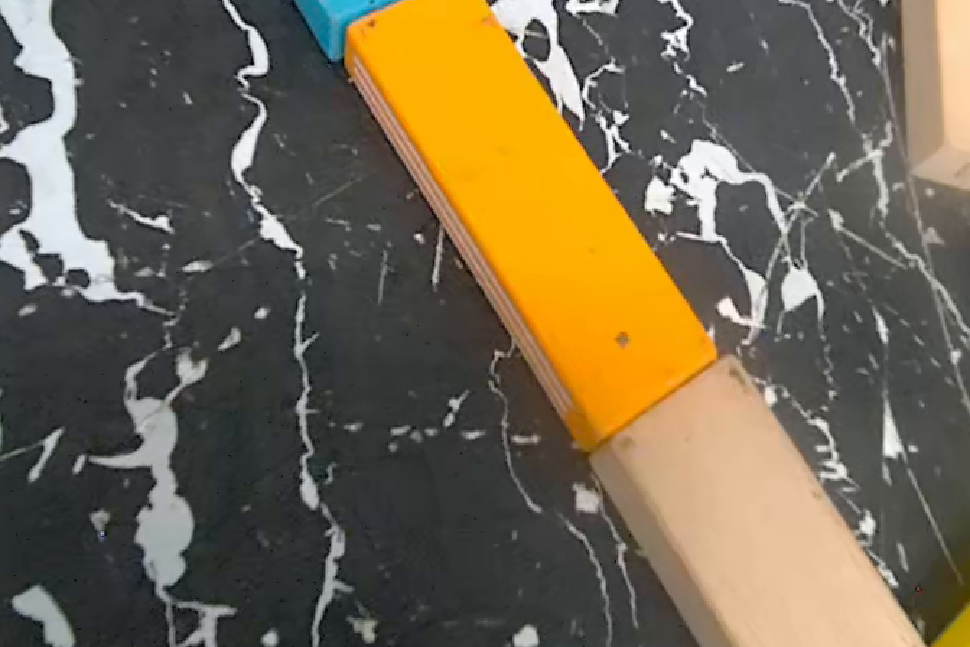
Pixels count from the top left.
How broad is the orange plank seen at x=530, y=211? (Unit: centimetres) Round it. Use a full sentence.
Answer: The span of the orange plank seen at x=530, y=211 from edge to edge is 3 cm.
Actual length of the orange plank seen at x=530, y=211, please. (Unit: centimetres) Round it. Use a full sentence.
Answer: Based on the photo, the length of the orange plank seen at x=530, y=211 is estimated at 9 cm.
